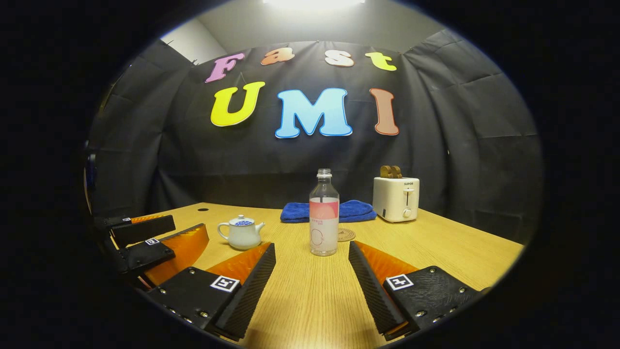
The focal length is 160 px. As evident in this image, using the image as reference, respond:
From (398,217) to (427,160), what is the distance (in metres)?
0.48

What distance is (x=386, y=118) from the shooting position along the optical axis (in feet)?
2.17

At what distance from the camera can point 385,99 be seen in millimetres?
661

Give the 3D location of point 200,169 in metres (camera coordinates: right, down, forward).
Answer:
(-0.593, -0.054, 0.672)

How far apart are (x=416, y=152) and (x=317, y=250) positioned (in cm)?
72.5

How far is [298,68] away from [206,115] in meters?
0.61

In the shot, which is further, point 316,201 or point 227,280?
point 316,201

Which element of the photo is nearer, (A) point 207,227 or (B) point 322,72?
(A) point 207,227

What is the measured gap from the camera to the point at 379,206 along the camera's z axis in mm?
527

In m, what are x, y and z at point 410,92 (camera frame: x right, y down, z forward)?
(0.609, -0.596, 0.641)

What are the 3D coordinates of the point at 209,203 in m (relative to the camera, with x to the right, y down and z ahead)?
(-0.560, 0.153, 0.701)

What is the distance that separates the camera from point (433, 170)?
646 mm

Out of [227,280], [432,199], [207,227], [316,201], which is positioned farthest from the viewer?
[432,199]

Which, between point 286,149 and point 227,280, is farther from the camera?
point 286,149

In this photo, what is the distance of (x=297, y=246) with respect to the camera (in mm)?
330

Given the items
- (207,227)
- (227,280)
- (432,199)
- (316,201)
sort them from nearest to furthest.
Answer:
(227,280)
(316,201)
(207,227)
(432,199)

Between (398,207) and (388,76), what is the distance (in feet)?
2.87

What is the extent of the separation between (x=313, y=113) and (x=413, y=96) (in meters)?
0.64

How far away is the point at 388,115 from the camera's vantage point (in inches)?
26.04

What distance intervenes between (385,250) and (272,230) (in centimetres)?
31.9

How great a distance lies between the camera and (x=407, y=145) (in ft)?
2.17

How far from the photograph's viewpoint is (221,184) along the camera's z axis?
69.0 cm

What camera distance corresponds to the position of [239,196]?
694 millimetres
